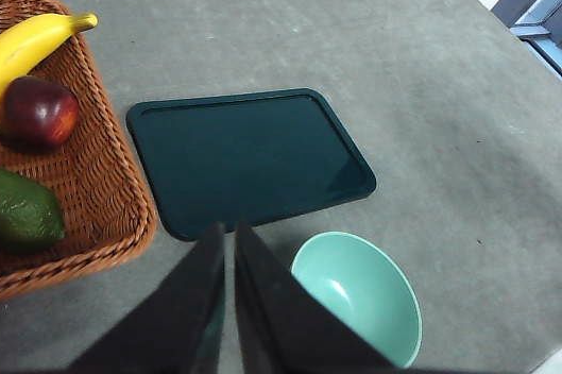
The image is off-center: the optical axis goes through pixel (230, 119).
Q: Assuming the axes x forward, y right, z down, what is the location of the avocado in centimetres relative to the camera?
A: (34.4, -16.2, 6.2)
